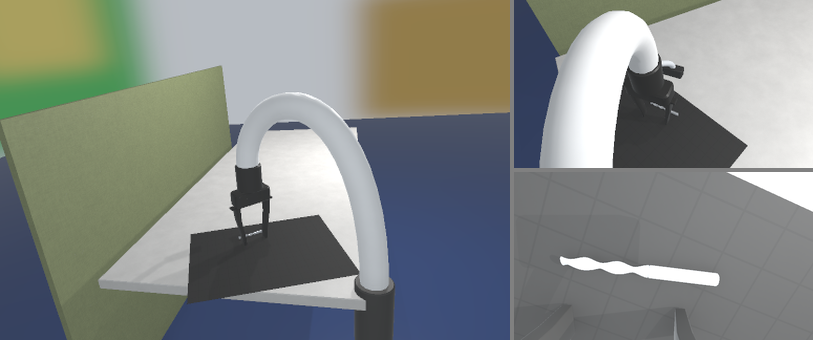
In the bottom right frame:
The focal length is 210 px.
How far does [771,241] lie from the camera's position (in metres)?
0.118

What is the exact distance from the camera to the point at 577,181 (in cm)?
11.1

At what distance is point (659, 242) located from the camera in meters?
0.119

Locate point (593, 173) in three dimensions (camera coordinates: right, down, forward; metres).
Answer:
(-0.037, -0.044, 0.110)

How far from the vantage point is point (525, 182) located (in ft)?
0.366

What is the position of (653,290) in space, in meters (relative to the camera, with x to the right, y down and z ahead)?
(-0.006, 0.021, 0.128)

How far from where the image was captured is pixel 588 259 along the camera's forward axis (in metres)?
0.118

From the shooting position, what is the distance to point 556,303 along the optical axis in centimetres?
13.1

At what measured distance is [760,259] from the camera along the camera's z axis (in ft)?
0.397

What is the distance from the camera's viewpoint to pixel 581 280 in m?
0.127

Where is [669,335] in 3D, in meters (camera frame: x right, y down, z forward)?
(0.004, 0.053, 0.136)

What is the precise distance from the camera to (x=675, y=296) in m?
0.128
